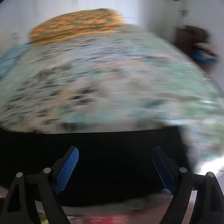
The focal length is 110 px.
Q1. Which sits further from the lens, the pants at x=95, y=156 or pixel x=187, y=92? Answer in a sentence.
A1. Pixel x=187, y=92 sits farther back.

Q2. How far back from the lens is pixel x=164, y=172? Answer in a sentence.
A2. Pixel x=164, y=172 sits about 7.3 cm away.

Q3. Tell me the distance from the viewpoint to pixel x=115, y=208. Answer in a sentence.
A3. Pixel x=115, y=208 sits about 14.0 cm away.

